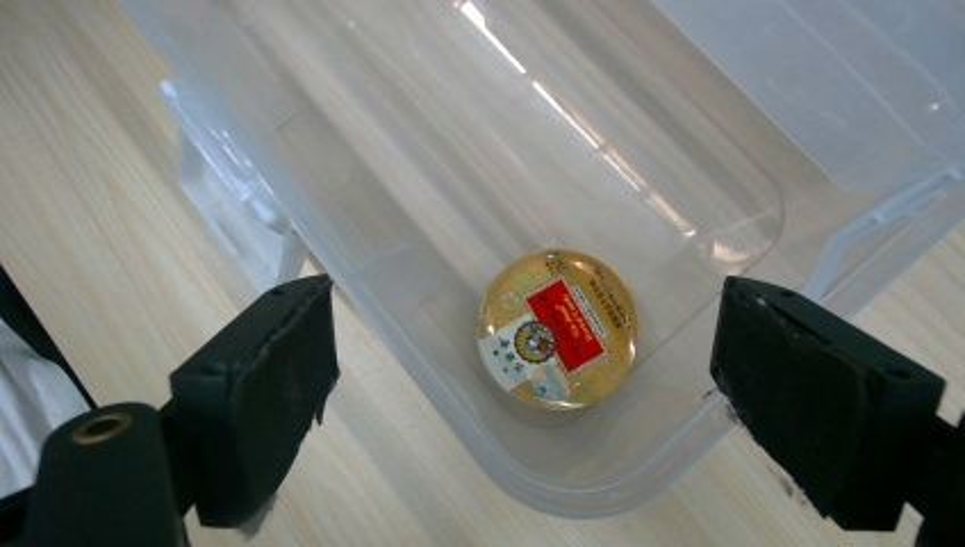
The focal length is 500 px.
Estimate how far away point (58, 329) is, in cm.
25.0
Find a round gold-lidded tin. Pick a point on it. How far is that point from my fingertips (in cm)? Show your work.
Where the fingertips would meet: pixel (520, 302), depth ≈ 11.2 cm
Round gold-lidded tin: pixel (558, 313), depth ≈ 21.2 cm
Forward = object depth - fingertip depth = 21.2 - 11.2 = 10.0 cm
Right of the fingertips ≈ 2.4 cm
Down from the fingertips ≈ 1.1 cm
Distance = √(forward² + right² + down²) = √(10.0² + 2.4² + 1.1²) = 10.3 cm
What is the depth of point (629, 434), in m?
0.231
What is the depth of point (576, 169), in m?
0.252
